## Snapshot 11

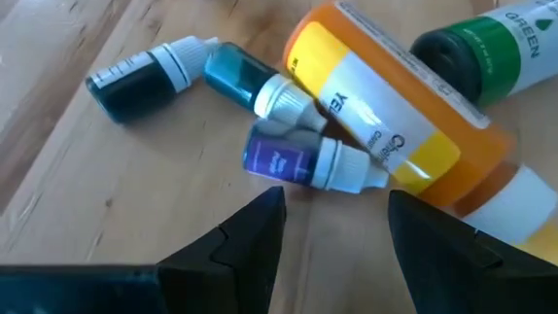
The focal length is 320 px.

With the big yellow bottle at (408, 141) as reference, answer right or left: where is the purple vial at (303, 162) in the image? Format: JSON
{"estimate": "left"}
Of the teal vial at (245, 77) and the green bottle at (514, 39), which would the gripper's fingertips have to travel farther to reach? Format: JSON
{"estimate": "green bottle"}
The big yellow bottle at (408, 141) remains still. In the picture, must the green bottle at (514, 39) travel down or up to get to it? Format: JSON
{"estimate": "down"}
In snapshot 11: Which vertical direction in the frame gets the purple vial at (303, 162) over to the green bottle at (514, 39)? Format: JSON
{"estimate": "up"}
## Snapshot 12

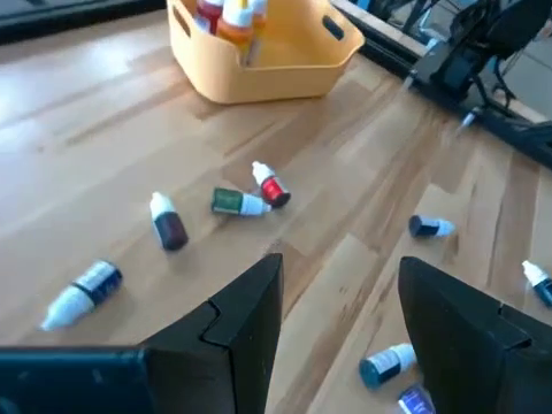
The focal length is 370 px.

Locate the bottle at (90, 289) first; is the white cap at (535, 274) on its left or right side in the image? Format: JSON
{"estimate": "right"}
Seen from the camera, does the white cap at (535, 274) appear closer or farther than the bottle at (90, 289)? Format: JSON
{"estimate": "farther"}
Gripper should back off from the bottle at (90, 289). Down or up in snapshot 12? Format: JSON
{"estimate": "up"}
